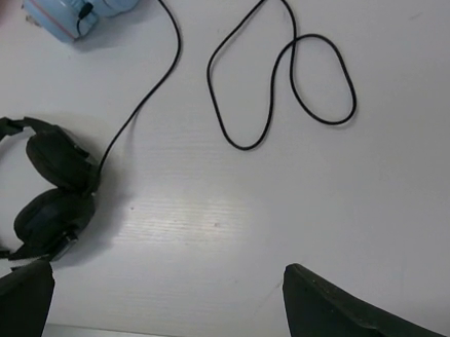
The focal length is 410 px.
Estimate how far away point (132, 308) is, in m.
0.442
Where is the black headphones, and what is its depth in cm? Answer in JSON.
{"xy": [50, 222], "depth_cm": 41.1}
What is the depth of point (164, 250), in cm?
43.6
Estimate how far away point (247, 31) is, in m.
0.430
